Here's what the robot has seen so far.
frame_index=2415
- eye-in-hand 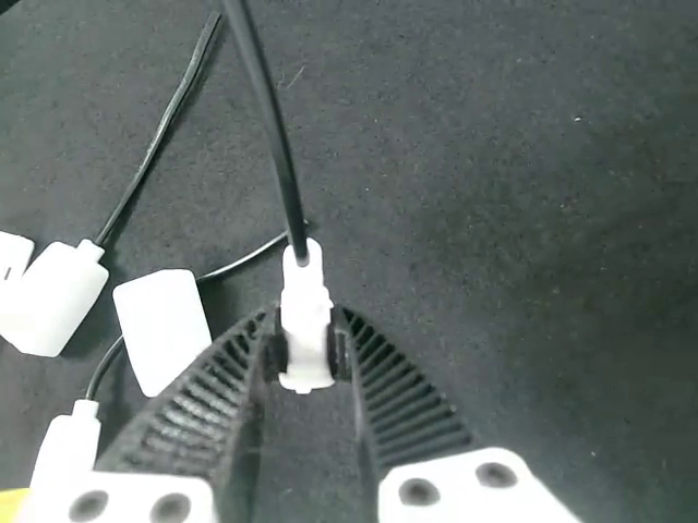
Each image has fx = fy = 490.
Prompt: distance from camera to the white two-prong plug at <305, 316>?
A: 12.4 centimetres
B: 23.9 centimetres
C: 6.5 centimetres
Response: A

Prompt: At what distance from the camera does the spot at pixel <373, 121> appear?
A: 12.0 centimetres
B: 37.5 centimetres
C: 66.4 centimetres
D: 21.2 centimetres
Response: D

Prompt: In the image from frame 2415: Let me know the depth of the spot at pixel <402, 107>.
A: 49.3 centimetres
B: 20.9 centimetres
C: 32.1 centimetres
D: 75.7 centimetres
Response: B

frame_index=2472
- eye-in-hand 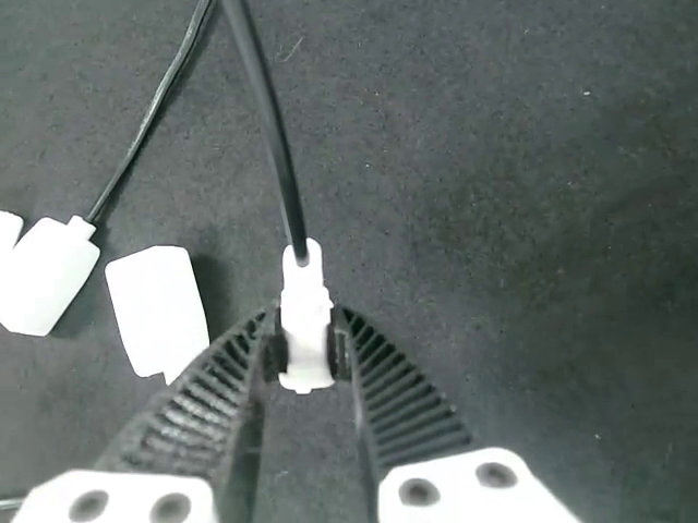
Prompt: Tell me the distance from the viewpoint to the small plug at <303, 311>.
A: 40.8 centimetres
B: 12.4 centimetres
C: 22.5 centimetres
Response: B

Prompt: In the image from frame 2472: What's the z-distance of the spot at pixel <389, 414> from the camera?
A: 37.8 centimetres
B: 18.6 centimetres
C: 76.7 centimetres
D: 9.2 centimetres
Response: D

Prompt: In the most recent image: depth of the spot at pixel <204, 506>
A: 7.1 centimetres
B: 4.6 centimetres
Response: A

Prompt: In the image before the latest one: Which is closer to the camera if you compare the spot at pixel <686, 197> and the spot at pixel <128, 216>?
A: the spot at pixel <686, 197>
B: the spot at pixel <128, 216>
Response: A

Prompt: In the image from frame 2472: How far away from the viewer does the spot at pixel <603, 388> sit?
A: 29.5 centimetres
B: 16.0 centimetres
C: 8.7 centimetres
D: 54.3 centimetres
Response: B

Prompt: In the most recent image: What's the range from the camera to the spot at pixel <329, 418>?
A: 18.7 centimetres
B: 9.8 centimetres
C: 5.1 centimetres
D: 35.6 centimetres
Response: A

